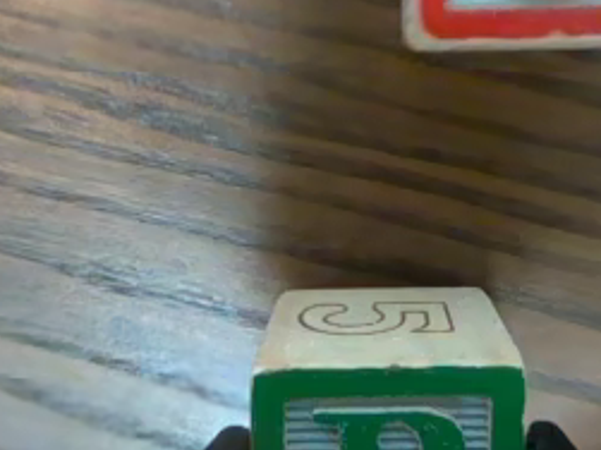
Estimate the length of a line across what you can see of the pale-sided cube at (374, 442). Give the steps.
Physical size ≈ 2.9 cm
Opposite edges: (255, 442), (523, 442)
Size in the image = 523 − 255 = 268 px
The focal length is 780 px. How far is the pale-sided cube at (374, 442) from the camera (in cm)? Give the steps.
Distance = focal length × physical size / size in the image = 780 × 2.9 / 268 = 8.4 cm
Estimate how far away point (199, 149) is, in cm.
11.8
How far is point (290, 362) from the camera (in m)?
0.084
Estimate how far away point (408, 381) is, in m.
0.082
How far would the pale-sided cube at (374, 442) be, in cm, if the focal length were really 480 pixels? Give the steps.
Distance = focal length × physical size / size in the image = 480 × 2.9 / 268 = 5.2 cm
